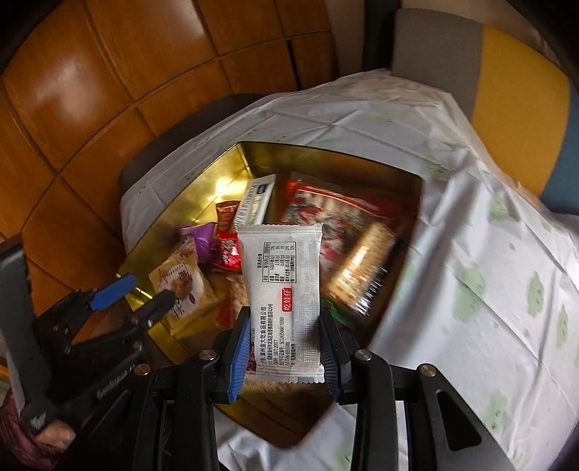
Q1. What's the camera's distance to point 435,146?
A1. 28.6 centimeters

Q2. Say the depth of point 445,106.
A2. 41.2 centimeters

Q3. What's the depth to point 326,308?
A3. 11.4 centimeters

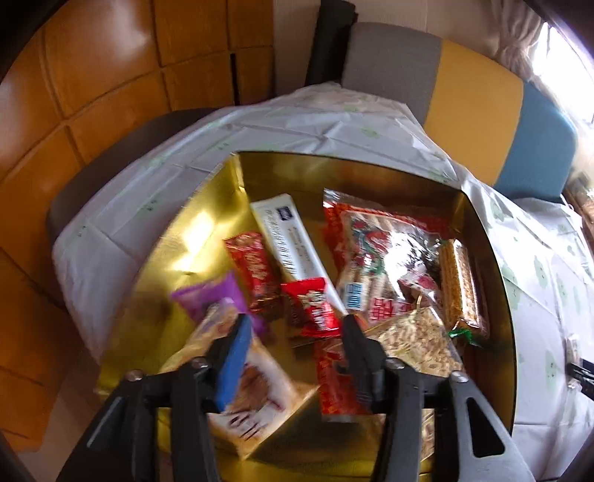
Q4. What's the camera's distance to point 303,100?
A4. 52.1 centimeters

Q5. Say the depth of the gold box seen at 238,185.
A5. 26.2 centimeters

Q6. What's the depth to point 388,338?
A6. 12.5 centimeters

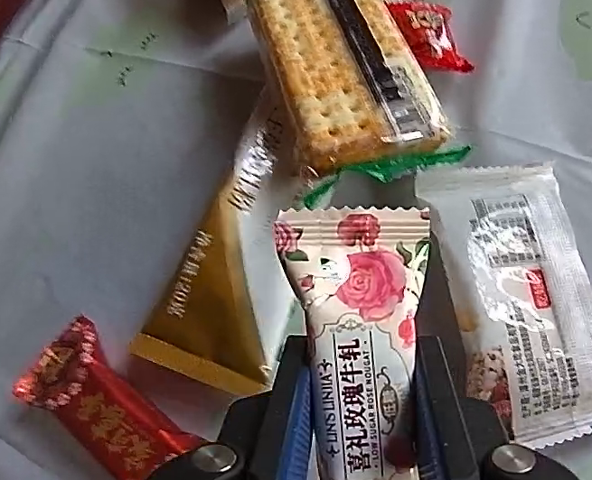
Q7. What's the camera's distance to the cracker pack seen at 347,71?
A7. 17.8 centimeters

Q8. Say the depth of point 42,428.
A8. 16.8 centimeters

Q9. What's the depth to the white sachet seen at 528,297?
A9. 15.0 centimeters

